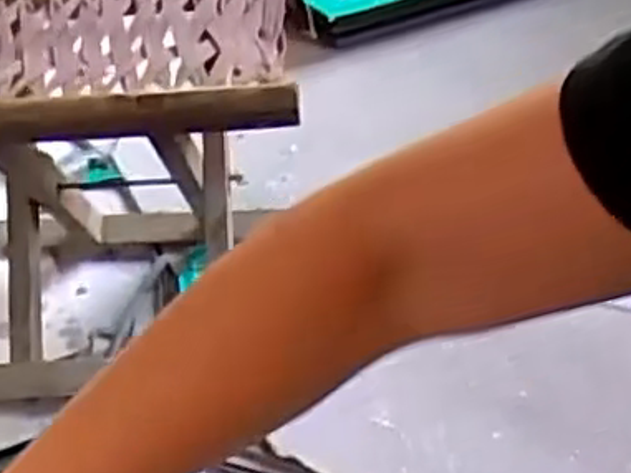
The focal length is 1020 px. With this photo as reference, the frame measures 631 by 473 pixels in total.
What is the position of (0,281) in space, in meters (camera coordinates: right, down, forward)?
(-0.313, 0.045, 0.999)

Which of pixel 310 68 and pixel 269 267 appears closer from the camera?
pixel 269 267

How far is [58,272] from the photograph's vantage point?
0.997 metres

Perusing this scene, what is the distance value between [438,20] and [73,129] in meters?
0.757

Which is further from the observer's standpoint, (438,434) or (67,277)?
(67,277)

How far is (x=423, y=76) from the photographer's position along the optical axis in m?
1.348

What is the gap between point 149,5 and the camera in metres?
0.825

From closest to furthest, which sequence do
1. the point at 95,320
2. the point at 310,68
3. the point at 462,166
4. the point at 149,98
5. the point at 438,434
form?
the point at 462,166 < the point at 149,98 < the point at 438,434 < the point at 95,320 < the point at 310,68

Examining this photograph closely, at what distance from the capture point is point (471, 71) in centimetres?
137.8

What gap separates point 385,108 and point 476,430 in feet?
2.046

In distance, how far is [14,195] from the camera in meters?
0.850

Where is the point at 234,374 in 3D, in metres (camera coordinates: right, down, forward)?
(-0.031, 0.054, 0.394)

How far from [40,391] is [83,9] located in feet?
1.060

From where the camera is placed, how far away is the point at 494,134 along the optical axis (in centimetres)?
36.3

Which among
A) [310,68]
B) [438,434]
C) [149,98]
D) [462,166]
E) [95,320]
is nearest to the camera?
[462,166]

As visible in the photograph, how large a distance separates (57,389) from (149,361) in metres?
0.479

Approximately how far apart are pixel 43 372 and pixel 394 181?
0.543 metres

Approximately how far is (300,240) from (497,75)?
3.500 ft

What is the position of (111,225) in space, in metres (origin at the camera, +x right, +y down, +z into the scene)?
(-0.202, -0.011, 1.004)

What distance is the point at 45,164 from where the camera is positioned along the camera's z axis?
84.6cm

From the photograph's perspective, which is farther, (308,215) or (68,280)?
(68,280)

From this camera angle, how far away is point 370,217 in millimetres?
387

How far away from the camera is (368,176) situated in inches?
15.42
